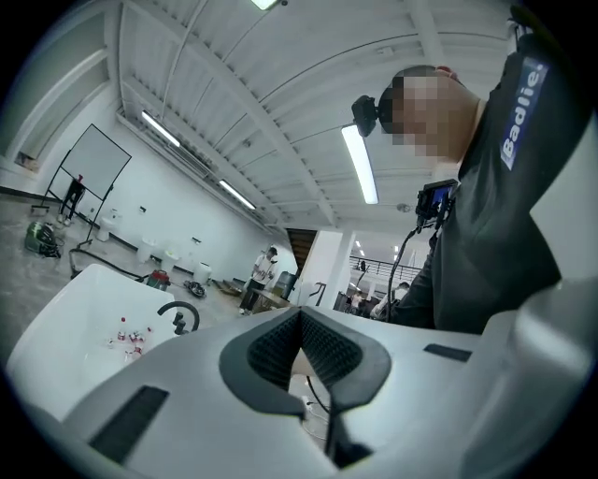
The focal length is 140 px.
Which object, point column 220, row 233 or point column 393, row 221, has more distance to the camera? point column 220, row 233
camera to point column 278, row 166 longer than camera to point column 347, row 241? No.
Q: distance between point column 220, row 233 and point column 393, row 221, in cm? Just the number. 507
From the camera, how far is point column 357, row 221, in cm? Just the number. 319
